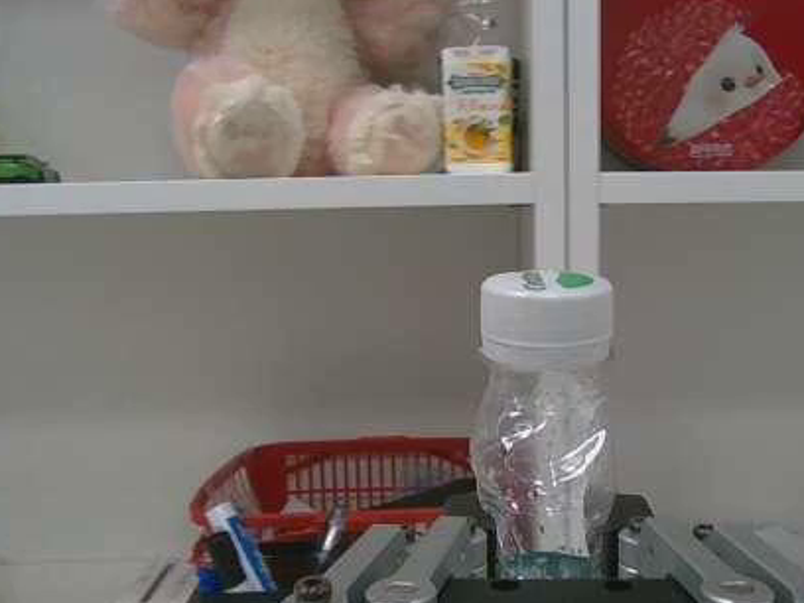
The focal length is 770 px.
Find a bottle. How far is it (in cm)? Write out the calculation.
Position in the image: (477, 58)
Endpoints: (444, 48), (511, 45)
Size in pixels = sqrt((511 - 444)^2 + (48 - 45)^2) = 67 px
True size ≈ 4.2 cm
Depth = focal length * true size / size in pixels = 770 * 4.2 / 67 = 48.3 cm
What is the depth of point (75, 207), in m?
0.44
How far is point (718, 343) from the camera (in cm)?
72.0
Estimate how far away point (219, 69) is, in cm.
46.9
